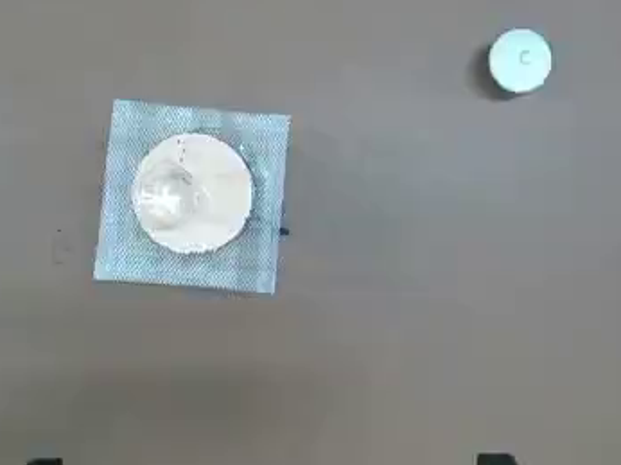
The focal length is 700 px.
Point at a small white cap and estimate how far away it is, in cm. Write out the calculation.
Pixel: (519, 52)
Endpoints: (520, 29), (520, 92)
Apparent size = 92 − 29 = 63 px
Physical size ≈ 5.3 cm
Depth = focal length × physical size / apparent size = 700 × 5.3 / 63 = 58.9 cm
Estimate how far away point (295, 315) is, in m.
0.617
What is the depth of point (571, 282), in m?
0.617
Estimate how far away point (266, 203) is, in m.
0.488
